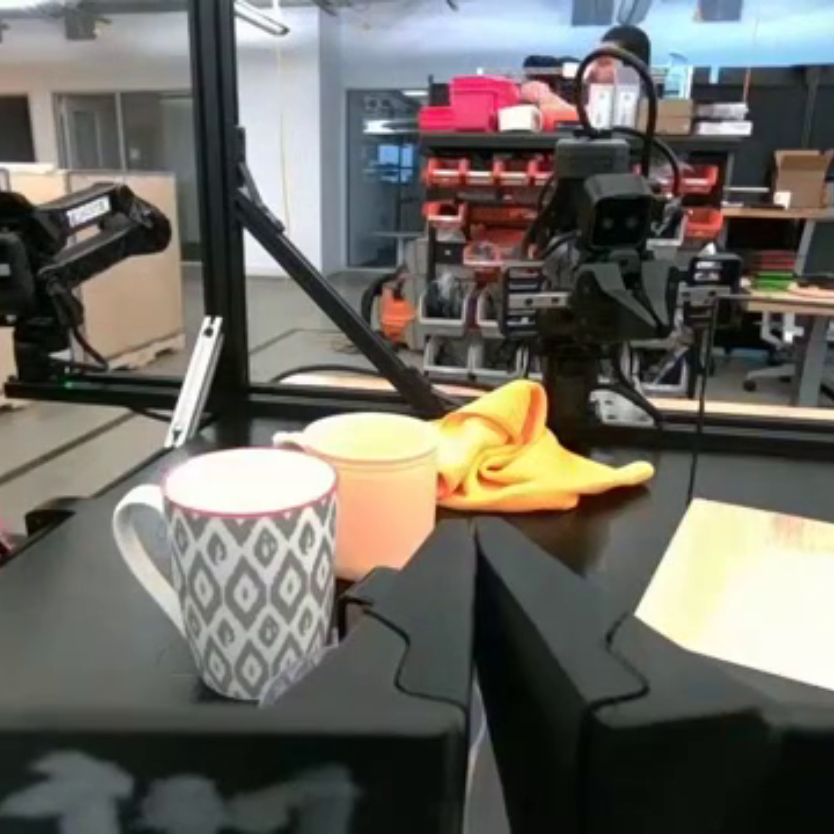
Prompt: Does the handle at column 147, row 499 appear on the left or right relative to the tool tip? Format: JSON
Response: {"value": "left"}

Prompt: fingers to the mug at column 244, row 501 how far
Report lengths in centimetres. No need to be exact. Format: JSON
Response: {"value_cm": 24}

Prompt: If the end effector travels 10 centimetres straight along where it's pointed, does it stop short of the handle at column 147, row 499? Format: JSON
Response: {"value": true}

